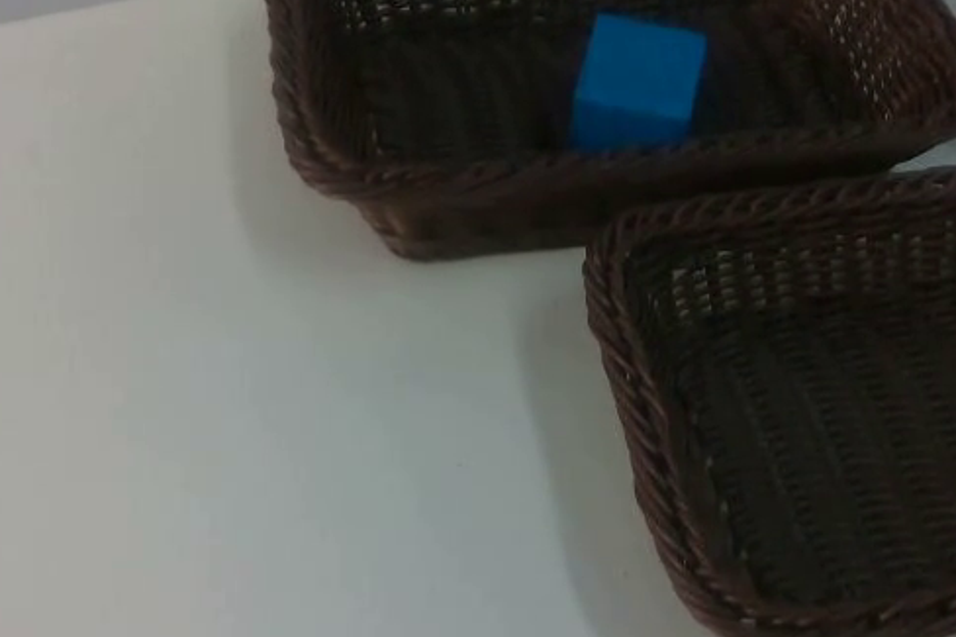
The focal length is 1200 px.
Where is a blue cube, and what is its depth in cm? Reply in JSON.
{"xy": [641, 67], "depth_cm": 50.4}
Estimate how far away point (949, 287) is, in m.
0.507
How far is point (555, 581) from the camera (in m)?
0.443
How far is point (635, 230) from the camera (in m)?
0.458
